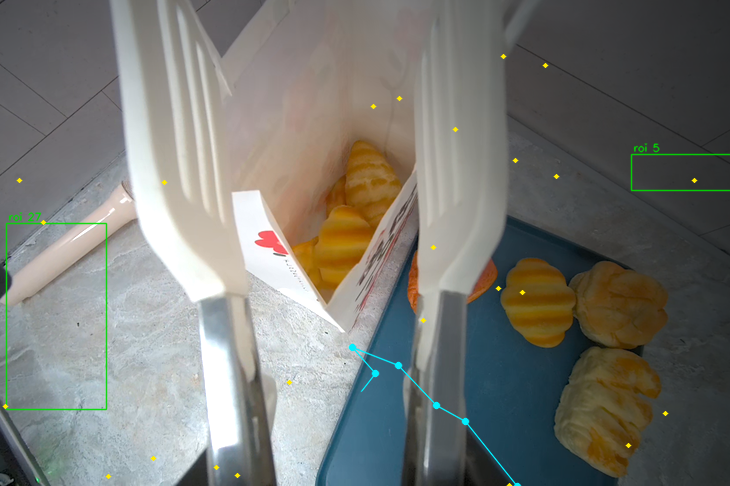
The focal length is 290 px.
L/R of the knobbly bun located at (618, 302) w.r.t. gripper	right
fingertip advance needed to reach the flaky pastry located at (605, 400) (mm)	125
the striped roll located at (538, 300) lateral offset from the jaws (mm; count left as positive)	-213
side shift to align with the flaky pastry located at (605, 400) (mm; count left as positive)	-262
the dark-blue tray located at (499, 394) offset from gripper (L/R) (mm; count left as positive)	-183
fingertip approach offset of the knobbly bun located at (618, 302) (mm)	185
